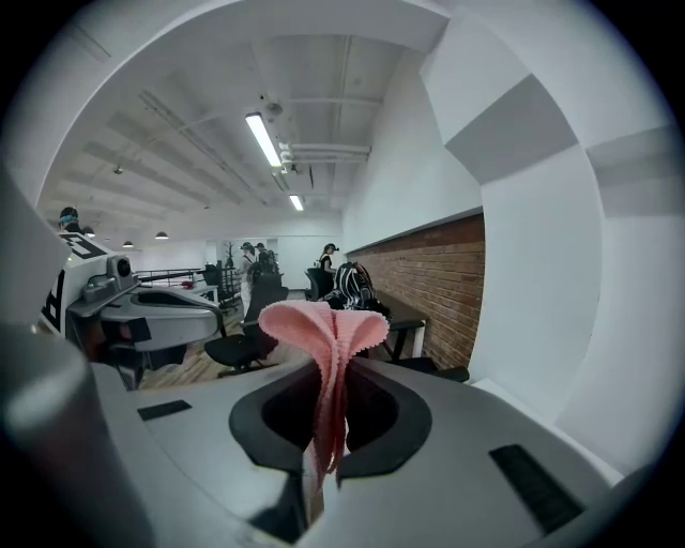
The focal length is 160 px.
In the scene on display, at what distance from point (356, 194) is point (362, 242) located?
41.98 inches

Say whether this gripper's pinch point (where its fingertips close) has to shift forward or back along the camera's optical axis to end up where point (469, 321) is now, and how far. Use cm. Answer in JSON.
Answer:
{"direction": "forward", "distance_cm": 66.2}

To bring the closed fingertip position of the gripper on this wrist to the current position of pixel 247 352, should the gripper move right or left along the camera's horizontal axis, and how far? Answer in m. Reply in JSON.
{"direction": "left", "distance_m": 0.743}

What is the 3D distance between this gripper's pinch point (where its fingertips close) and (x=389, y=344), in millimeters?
2099

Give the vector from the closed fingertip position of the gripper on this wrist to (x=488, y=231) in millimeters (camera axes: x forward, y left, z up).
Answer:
(374, -577, 221)

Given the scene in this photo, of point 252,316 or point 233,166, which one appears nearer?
point 252,316

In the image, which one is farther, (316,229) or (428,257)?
(316,229)

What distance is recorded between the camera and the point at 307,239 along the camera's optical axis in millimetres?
4881

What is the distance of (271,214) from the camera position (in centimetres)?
462.8

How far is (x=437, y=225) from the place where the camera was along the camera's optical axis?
3.434 ft

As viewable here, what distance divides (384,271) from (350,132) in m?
2.17

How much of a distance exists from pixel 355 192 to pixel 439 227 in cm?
256.9

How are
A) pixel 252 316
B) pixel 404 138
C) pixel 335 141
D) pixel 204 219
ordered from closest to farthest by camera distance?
pixel 404 138, pixel 252 316, pixel 335 141, pixel 204 219

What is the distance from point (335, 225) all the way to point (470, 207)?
181.94 inches

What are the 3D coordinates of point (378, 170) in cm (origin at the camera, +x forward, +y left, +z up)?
(179.4, -48.7, 131.1)

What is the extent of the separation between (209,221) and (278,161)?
3694mm

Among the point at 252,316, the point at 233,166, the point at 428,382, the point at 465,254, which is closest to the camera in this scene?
the point at 428,382

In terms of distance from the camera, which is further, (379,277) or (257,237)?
(257,237)

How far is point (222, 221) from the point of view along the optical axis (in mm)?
4314

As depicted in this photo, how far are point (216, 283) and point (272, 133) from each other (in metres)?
3.22

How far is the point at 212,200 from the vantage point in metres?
4.07

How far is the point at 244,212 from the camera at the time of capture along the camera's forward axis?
4.45m

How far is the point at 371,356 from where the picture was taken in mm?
1910

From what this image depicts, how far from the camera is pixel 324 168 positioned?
3.08 meters

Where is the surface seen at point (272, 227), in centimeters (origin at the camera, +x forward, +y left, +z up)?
(466.4, 205.4, 147.5)

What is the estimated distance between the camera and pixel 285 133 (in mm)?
2095

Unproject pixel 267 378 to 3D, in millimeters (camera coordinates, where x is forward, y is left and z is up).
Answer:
(67, 35, -50)
